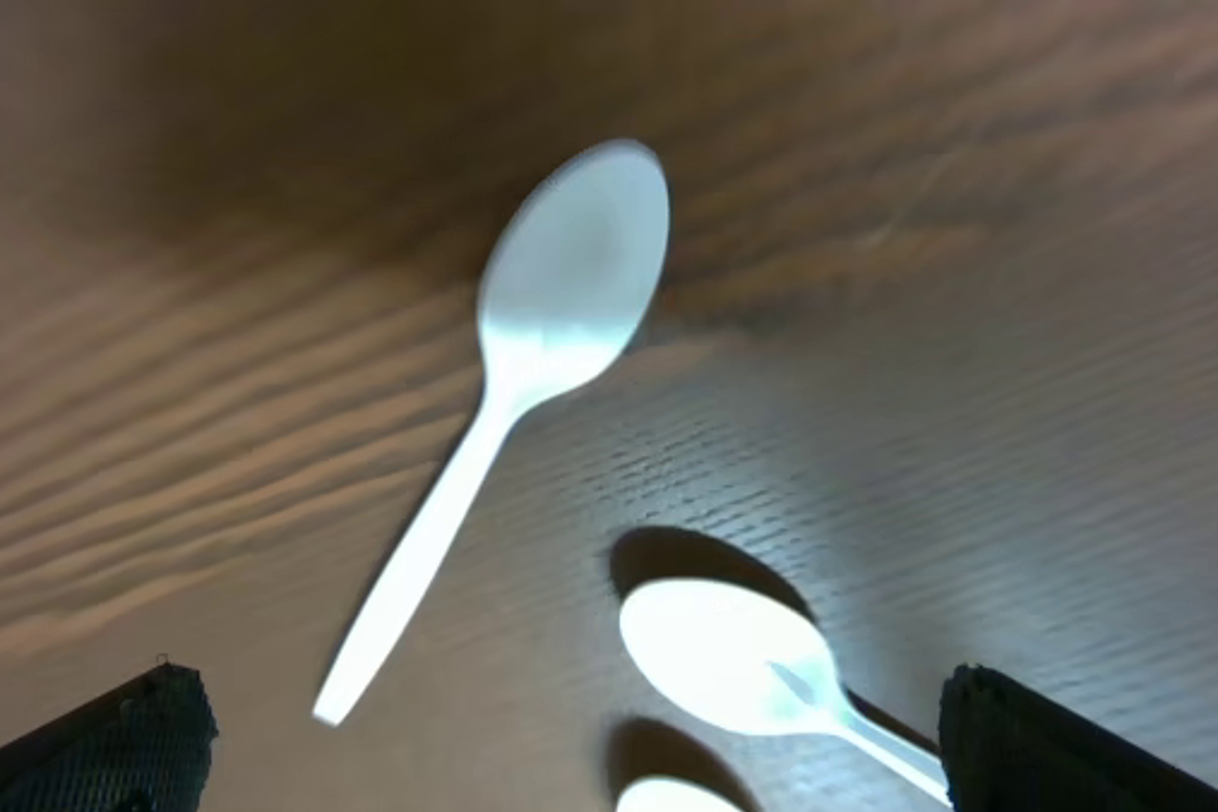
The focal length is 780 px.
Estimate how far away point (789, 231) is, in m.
0.18
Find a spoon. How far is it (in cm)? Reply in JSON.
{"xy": [572, 272], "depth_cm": 18.5}
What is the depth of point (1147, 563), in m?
0.20
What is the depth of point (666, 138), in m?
0.18
